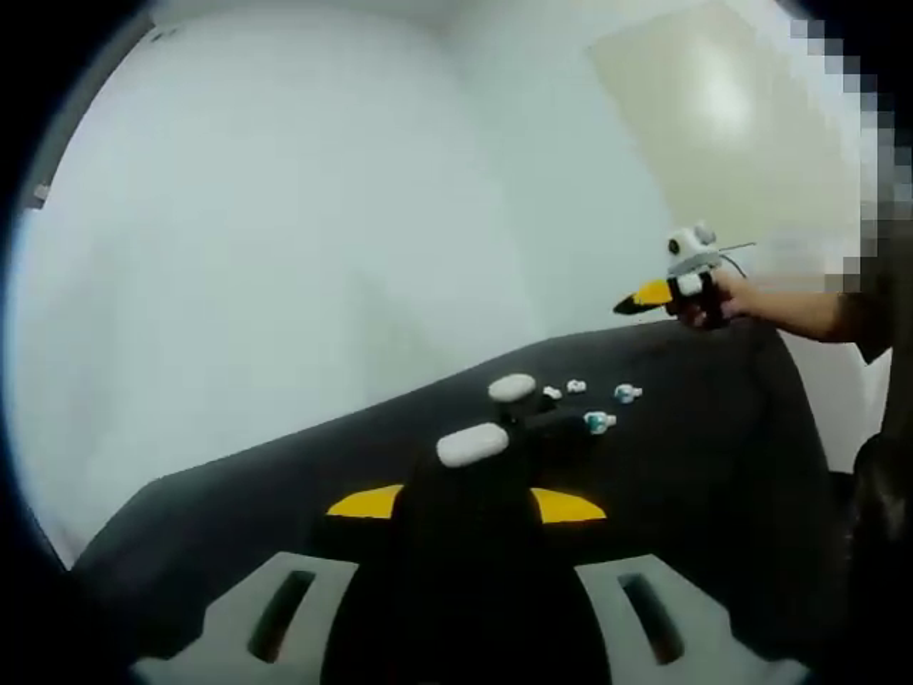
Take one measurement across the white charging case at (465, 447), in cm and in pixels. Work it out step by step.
True size ≈ 5.8 cm
Edges: (439, 457), (506, 432)
Size in pixels = sqrt((506 - 439)^2 + (457 - 432)^2) = 72 px
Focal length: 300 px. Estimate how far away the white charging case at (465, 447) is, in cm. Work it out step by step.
Distance from the camera = focal length * true size / size in pixels = 300 * 5.8 / 72 = 24.2 cm
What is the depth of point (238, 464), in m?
0.35
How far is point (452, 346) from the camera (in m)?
0.78
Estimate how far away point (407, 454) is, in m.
0.29
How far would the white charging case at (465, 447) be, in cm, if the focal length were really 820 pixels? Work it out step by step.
Distance from the camera = focal length * true size / size in pixels = 820 * 5.8 / 72 = 66.1 cm
